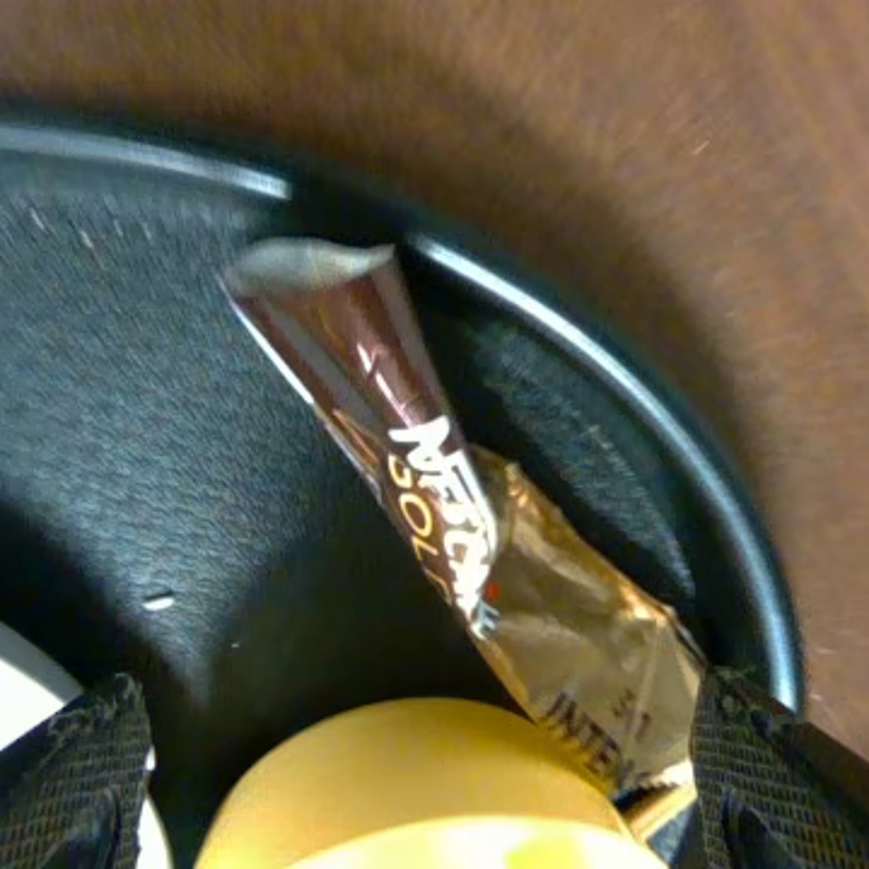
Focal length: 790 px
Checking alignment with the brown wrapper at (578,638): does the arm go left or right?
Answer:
right
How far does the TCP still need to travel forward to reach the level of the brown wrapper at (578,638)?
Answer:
~5.7 cm
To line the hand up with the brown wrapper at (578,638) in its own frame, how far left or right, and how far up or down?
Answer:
3.2 cm to the right, then 3.7 cm down
